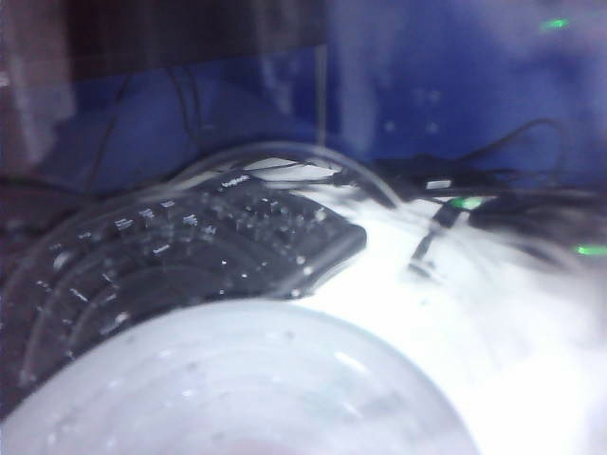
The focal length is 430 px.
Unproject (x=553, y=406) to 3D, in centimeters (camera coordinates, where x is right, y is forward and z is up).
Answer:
(11.5, 20.6, -8.5)

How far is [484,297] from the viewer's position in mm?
277

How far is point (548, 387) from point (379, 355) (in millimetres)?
84

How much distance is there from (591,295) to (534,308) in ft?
0.142

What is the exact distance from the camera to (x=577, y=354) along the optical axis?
233mm

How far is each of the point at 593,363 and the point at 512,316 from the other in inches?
1.85

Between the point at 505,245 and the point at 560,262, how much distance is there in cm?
3.8

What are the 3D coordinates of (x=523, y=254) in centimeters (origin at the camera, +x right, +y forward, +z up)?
(15.6, 31.9, -1.9)

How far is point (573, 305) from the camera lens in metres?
0.268

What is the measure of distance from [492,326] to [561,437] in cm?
7.2

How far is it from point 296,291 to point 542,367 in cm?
14.2

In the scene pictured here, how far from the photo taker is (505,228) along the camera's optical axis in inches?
13.44

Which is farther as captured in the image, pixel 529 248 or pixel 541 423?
pixel 529 248

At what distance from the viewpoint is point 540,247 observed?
0.323 metres

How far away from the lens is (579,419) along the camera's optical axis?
0.650 ft

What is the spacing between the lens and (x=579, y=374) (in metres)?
0.221

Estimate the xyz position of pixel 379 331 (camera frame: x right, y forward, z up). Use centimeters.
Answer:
(4.0, 24.9, -6.0)

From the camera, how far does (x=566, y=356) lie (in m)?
0.232

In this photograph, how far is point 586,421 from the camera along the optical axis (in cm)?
19.7
